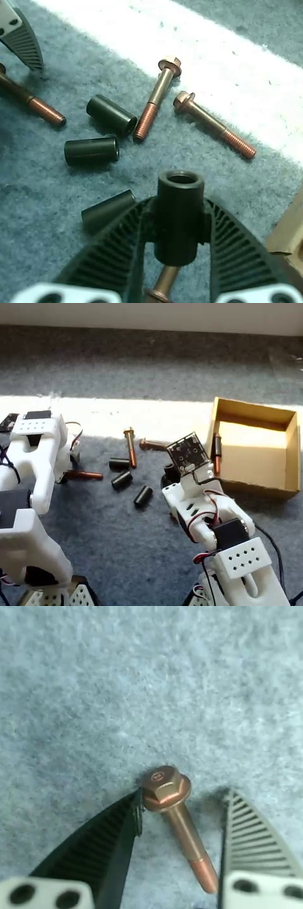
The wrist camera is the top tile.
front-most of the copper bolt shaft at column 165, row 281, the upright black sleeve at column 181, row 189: the upright black sleeve
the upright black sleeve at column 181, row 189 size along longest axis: 4.0 cm
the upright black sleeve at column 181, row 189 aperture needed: 2.0 cm
